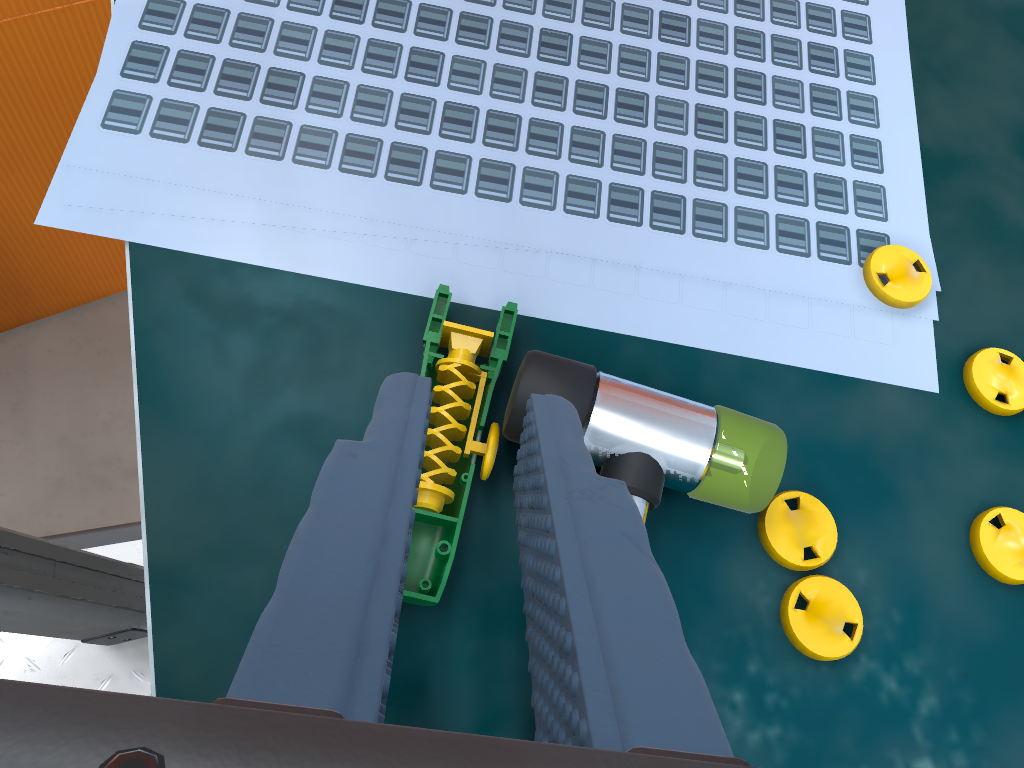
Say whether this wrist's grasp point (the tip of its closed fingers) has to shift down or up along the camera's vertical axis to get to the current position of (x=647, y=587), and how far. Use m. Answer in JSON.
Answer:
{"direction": "down", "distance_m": 0.018}

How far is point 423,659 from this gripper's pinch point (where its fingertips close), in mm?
74

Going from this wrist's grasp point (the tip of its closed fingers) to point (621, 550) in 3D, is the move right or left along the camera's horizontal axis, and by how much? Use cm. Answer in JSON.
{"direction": "right", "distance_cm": 2.6}

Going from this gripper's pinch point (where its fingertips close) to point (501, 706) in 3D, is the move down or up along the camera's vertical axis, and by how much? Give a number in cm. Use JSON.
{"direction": "down", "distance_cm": 7.7}

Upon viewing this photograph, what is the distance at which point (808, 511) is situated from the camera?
0.271 metres

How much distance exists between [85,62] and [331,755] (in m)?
0.831

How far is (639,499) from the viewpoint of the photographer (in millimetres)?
247

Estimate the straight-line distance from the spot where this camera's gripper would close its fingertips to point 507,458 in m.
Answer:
0.061

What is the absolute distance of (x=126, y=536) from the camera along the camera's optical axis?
0.776 metres

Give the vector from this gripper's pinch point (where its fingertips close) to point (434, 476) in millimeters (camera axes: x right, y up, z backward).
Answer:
(-13, -15, -40)

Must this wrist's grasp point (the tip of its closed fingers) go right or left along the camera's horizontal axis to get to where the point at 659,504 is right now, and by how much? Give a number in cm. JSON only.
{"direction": "right", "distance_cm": 5.2}

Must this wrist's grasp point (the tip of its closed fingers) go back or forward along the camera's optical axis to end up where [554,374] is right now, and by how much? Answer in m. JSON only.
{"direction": "forward", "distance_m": 0.042}

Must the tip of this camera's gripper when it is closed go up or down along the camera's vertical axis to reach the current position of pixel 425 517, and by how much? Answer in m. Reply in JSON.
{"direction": "down", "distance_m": 0.027}

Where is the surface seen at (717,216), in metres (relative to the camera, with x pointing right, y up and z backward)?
(0.075, 0.061, -0.316)

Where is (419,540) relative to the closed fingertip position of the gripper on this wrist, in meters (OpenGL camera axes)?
(-0.018, -0.034, -0.044)

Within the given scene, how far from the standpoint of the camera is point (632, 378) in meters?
0.285

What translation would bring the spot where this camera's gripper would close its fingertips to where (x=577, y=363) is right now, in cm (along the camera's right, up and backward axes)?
(2.8, 1.7, -4.9)

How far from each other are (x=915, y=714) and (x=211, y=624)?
20.4cm

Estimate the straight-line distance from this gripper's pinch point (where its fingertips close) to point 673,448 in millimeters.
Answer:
69
